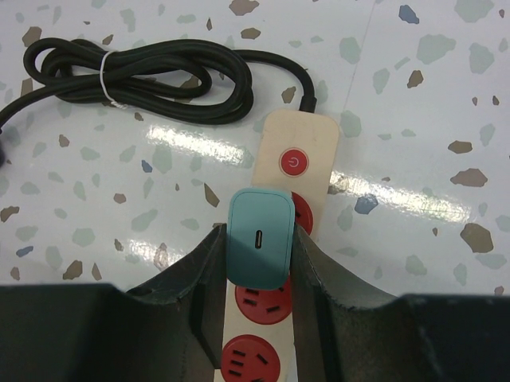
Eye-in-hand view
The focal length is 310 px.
The red switch at 292,159 is approximately 16 millimetres in width.
The z-distance from the camera to the teal plug at 260,215 is 129 millimetres.
In camera coordinates, the beige power strip at 300,141 has a depth of 185 millimetres.
The picture puts the red switch at 292,159 at a depth of 186 millimetres.
